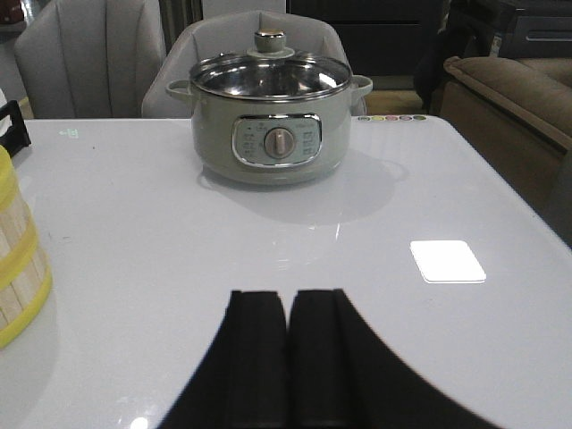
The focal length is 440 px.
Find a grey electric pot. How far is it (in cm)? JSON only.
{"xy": [271, 106], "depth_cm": 56.3}
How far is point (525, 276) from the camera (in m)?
0.492
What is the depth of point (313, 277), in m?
0.481
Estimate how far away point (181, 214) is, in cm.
59.1
